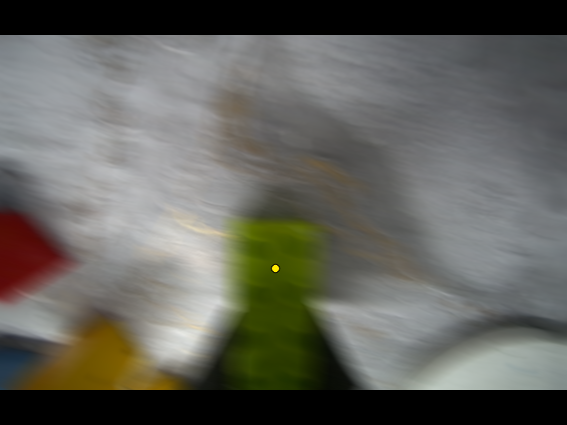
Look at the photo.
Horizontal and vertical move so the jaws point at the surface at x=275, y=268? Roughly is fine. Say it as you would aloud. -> Left by zero millimetres, up by thirty-six millimetres
